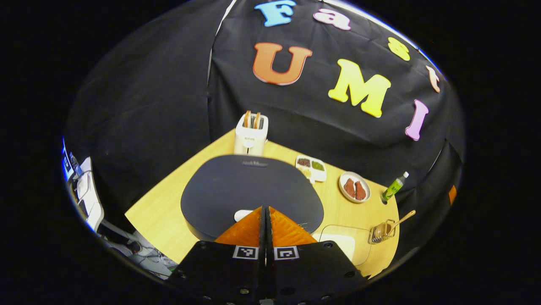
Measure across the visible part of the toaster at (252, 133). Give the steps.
True span ~ 11.0 cm
Edge pixels: (235, 132), (267, 135)
Span in pixels = sqrt((267 - 235)**2 + (135 - 132)**2) = 32 px
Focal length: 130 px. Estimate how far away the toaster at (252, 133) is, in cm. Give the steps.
Depth = focal length * true span / span in pixels = 130 * 11.0 / 32 = 44.7 cm
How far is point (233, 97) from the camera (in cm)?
71.8
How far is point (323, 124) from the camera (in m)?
0.673
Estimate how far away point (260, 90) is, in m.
0.660
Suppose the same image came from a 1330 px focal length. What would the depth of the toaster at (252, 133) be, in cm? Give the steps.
Depth = focal length * true span / span in pixels = 1330 * 11.0 / 32 = 457.2 cm
